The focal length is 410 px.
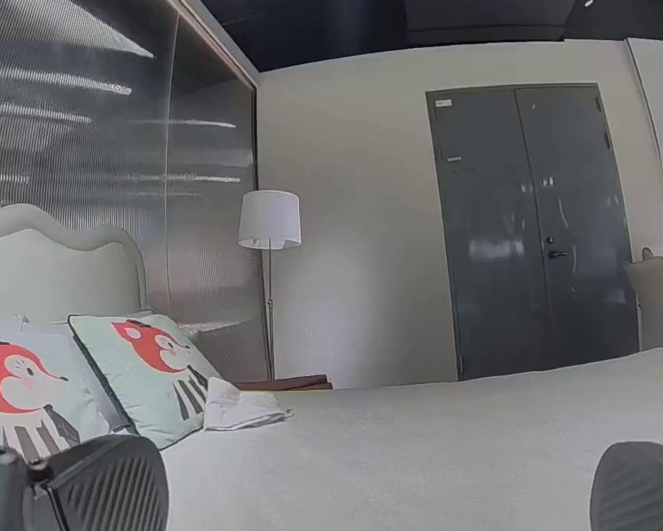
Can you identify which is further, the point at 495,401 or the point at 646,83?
the point at 646,83

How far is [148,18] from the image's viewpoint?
173.4 cm

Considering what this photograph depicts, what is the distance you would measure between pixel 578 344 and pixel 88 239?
2.97 metres

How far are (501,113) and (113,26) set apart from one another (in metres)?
2.60

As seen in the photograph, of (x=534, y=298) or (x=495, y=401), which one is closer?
(x=495, y=401)

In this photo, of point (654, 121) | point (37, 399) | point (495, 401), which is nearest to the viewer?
point (37, 399)

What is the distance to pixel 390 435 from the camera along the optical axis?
819 mm

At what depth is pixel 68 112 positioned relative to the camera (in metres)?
1.25

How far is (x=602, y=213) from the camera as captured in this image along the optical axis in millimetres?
2528

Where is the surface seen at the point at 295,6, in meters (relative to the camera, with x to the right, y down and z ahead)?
(-0.378, -2.288, 3.145)

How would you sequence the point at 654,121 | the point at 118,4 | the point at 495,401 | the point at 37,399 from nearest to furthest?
the point at 37,399
the point at 495,401
the point at 118,4
the point at 654,121

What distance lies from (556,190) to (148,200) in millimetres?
2636

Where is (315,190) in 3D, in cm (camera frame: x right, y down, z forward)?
(-12.1, -55.8, 298.9)

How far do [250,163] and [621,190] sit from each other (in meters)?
2.86

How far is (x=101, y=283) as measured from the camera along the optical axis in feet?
4.21

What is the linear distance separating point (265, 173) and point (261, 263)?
0.69 metres

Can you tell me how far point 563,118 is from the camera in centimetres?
262.7

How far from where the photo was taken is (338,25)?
3059 millimetres

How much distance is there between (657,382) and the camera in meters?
0.78

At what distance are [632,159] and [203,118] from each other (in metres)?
3.11

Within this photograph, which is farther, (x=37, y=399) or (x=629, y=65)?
(x=629, y=65)

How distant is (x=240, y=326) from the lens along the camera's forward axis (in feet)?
8.39

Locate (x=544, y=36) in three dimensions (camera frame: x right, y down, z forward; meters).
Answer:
(1.668, -1.859, 2.613)
